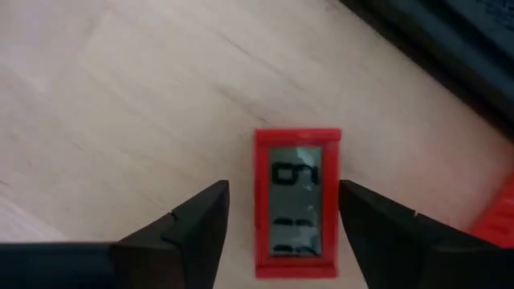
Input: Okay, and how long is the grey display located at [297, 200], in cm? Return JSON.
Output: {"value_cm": 4.2}
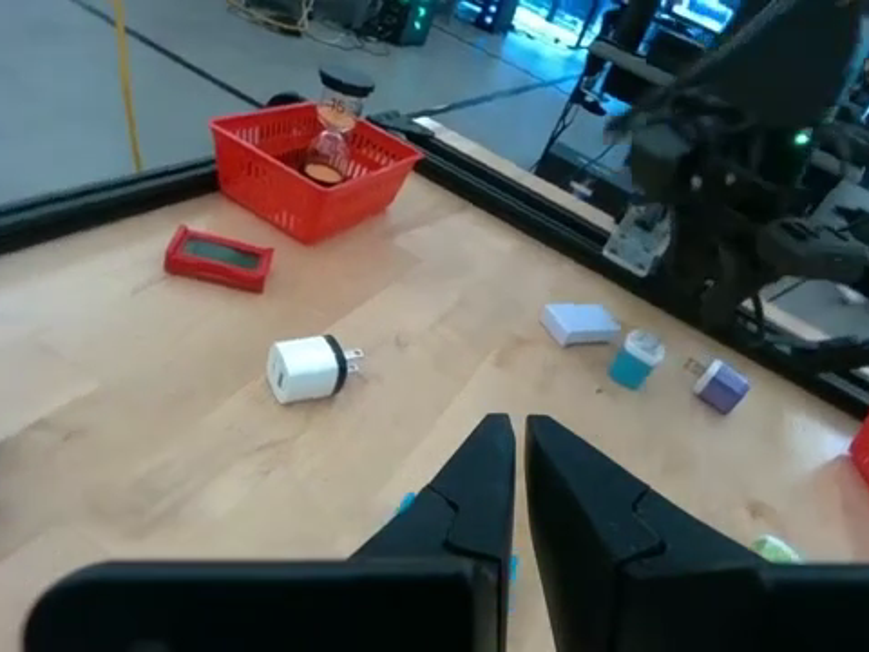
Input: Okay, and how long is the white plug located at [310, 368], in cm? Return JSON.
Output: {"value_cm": 5.7}
